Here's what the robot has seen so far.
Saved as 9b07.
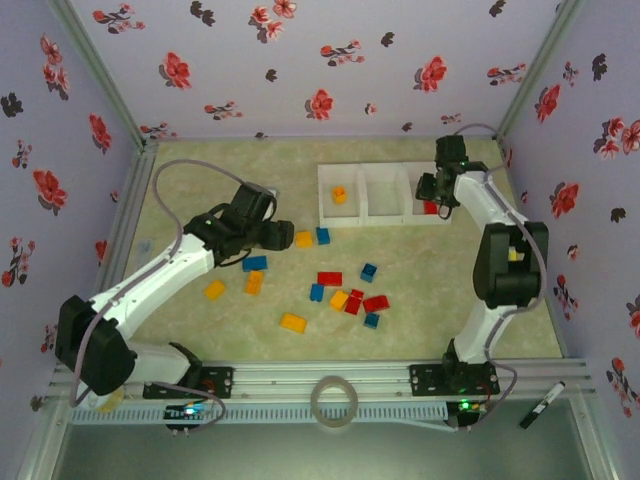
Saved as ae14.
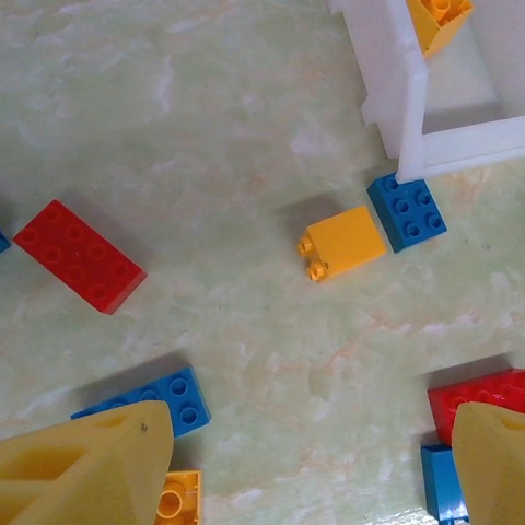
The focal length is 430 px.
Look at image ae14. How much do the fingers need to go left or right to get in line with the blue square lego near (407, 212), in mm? 58mm right.
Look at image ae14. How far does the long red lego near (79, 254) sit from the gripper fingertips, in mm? ~190mm.
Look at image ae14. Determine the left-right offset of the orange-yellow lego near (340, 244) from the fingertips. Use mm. 15mm right.
